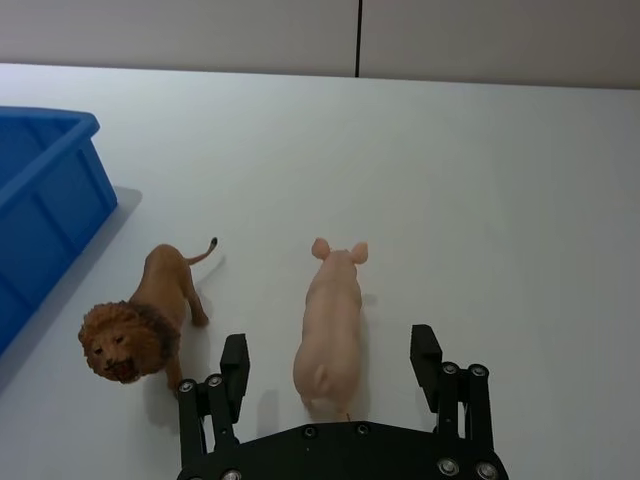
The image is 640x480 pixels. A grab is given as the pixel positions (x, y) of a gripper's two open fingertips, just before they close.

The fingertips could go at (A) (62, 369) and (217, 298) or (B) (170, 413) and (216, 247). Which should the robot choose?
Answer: A

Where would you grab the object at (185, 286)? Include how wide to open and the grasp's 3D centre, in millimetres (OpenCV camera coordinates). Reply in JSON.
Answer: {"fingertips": [[116, 410], [187, 246]], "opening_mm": 90, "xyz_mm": [-77, 36, 187]}

